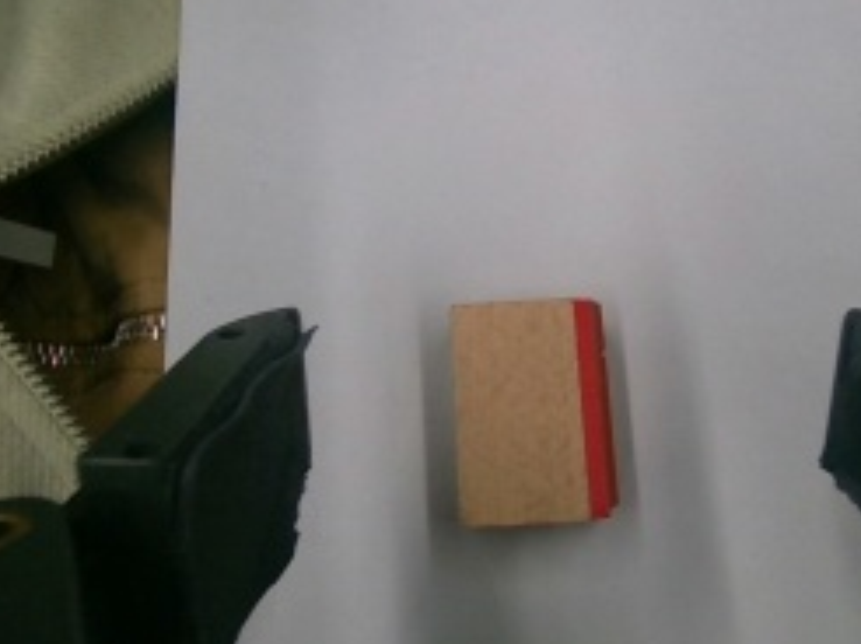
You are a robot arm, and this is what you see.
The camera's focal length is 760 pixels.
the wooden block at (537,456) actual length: 4cm.
